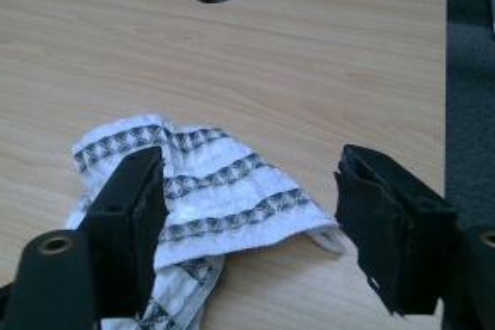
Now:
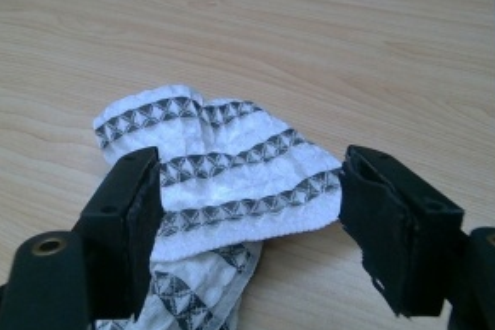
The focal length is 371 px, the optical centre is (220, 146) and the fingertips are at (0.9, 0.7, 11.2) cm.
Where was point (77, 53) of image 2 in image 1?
[61, 83]
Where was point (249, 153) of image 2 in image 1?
[215, 176]
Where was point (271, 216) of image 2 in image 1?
[231, 233]
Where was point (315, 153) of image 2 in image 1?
[274, 176]
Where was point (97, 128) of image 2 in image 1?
[76, 153]
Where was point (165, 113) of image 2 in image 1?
[138, 139]
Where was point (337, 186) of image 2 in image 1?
[292, 205]
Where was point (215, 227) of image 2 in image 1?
[179, 243]
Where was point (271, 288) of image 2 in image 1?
[231, 299]
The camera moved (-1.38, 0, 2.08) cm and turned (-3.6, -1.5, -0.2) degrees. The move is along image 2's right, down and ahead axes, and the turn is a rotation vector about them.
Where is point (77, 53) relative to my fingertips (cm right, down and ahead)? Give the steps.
Same point in image 1: (61, 83)
Lens distortion: small
Corrected for the turn = (61, 83) rotated by (3.6, 1.5, 0.2) degrees = (71, 59)
Disparity in x = 71 - 77 = -6 px, too small to triangulate
Depth by eye ≈ 31.3 cm
Right of the camera = (x - centre x) * depth / focal length = (77 - 220) * 31.3 / 371 = -12.1 cm
Down from the camera = (y - centre y) * depth / focal length = (53 - 146) * 31.3 / 371 = -7.8 cm
Offset = (right, down, depth) - fingertips = (-12.1, -7.8, 31.3) - (0.9, 0.7, 11.2) = (-13.0, -8.5, 20.1) cm
Between the fingers? no
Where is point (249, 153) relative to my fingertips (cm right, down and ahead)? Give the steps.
Same point in image 1: (215, 176)
Lens distortion: small
Corrected for the turn = (215, 176) rotated by (3.6, 1.5, 0.2) degrees = (225, 153)
Disparity in x = 225 - 249 = -24 px
Pixels from centre = 225 - 220 = 5 px
Depth = (focal length * move right - pixels from centre * move ahead) / disparity = (371 * (-1.38) - 5 * 2.08) / (-24) = (-511.98 - 10.4) / (-24) = -522.38 / (-24) = 21.8 cm
Right of the camera = (x - centre x) * depth / focal length = (249 - 220) * 21.8 / 371 = 1.7 cm
Down from the camera = (y - centre y) * depth / focal length = (153 - 146) * 21.8 / 371 = 0.4 cm
Offset = (right, down, depth) - fingertips = (1.7, 0.4, 21.8) - (0.9, 0.7, 11.2) = (0.8, -0.3, 10.6) cm
Between the fingers? no
